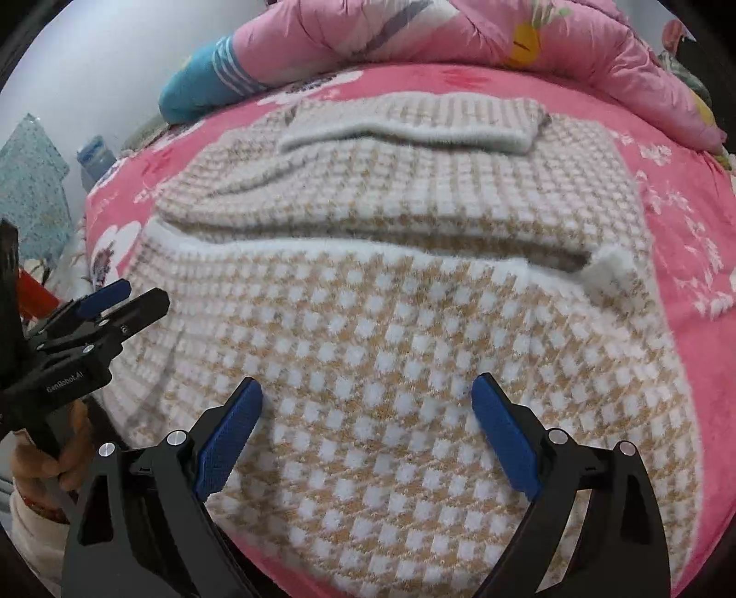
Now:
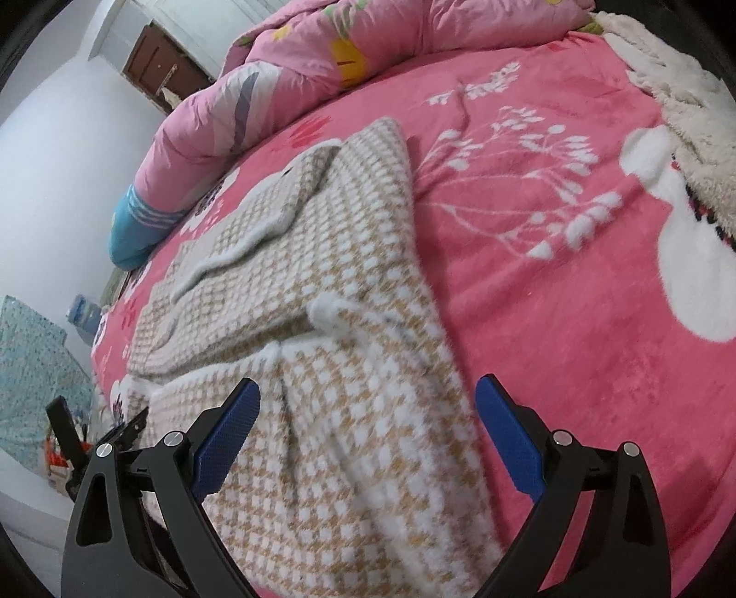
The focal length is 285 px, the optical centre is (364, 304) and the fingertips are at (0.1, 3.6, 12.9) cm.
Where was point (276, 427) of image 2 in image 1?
[517, 371]
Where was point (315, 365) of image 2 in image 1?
[578, 310]
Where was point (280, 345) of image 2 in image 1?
[530, 269]
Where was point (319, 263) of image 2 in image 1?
[597, 212]
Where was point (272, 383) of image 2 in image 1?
[522, 309]
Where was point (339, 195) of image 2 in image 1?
[583, 161]
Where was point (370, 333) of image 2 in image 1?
[646, 305]
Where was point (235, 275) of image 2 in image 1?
[430, 157]
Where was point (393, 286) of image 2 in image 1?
[650, 275]
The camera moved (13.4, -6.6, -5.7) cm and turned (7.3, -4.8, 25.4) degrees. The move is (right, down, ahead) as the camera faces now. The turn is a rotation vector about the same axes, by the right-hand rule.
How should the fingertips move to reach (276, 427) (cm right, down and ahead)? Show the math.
Match in image 1: (517, 371)
Lens distortion: too large to triangulate
Estimated depth ≈ 15.0 cm
Right of the camera ≈ -5.2 cm
Down from the camera ≈ 7.2 cm
Offset = (right, down, depth) − fingertips = (-5.2, 7.2, 15.0) − (0.1, 3.6, 12.9) = (-5.3, 3.6, 2.1) cm
Between the fingers? no
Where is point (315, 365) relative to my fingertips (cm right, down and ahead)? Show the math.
Match in image 1: (578, 310)
Lens distortion: too large to triangulate
Estimated depth ≈ 15.7 cm
Right of the camera = (x − centre x) × depth / focal length = (315 − 364) × 15.7 / 285 = -2.7 cm
Down from the camera = (y − centre y) × depth / focal length = (365 − 304) × 15.7 / 285 = 3.4 cm
Offset = (right, down, depth) − fingertips = (-2.7, 3.4, 15.7) − (0.1, 3.6, 12.9) = (-2.8, -0.2, 2.8) cm
Between the fingers? no
